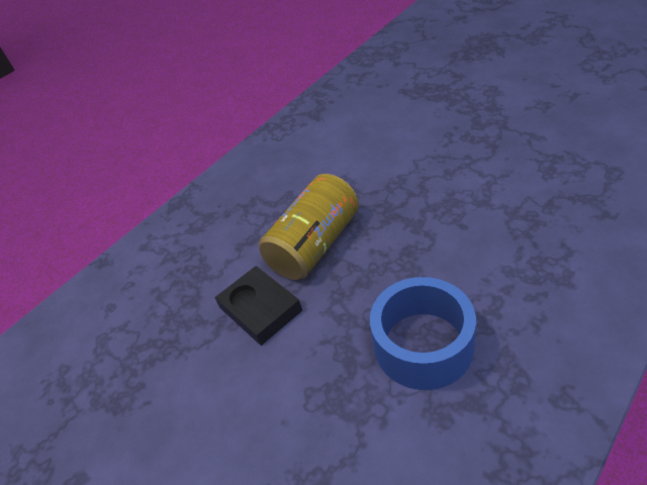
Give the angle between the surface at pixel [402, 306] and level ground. approximately 90°
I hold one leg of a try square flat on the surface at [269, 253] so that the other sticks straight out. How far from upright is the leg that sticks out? approximately 90°
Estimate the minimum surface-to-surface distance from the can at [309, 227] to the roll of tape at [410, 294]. approximately 4 inches
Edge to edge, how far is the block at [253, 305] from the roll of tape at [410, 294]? approximately 3 inches
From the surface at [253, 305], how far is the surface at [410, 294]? approximately 7 inches
